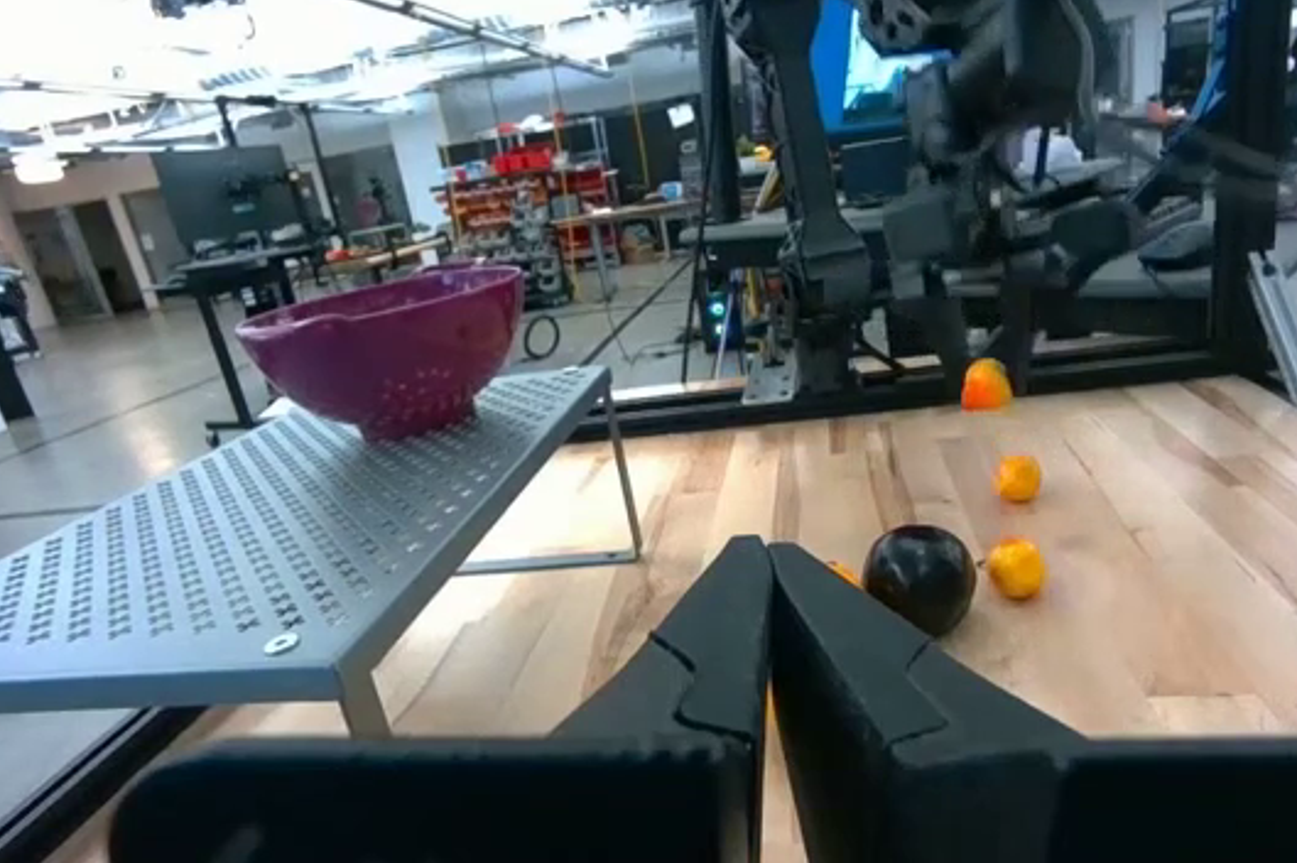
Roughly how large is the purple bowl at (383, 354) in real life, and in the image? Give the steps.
True size: about 12.3 cm
Opposite edges: (283, 389), (516, 324)
Size in pixels = sqrt((516 - 283)^2 + (389 - 324)^2) = 242 px
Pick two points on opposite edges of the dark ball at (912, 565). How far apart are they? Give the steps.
True size: about 5.6 cm
Opposite edges: (875, 541), (969, 604)
Size in pixels = sqrt((969 - 875)^2 + (604 - 541)^2) = 113 px
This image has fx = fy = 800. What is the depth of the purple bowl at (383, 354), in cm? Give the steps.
Depth = focal length * true size / size in pixels = 800 * 12.3 / 242 = 40.7 cm
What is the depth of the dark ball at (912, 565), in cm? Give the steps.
Depth = focal length * true size / size in pixels = 800 * 5.6 / 113 = 39.6 cm
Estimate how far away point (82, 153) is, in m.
4.31
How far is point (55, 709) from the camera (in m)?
0.24
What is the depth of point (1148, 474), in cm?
53.0
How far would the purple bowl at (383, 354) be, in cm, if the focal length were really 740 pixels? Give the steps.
Depth = focal length * true size / size in pixels = 740 * 12.3 / 242 = 37.6 cm
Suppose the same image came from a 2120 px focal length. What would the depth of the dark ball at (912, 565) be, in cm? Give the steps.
Depth = focal length * true size / size in pixels = 2120 * 5.6 / 113 = 105.1 cm
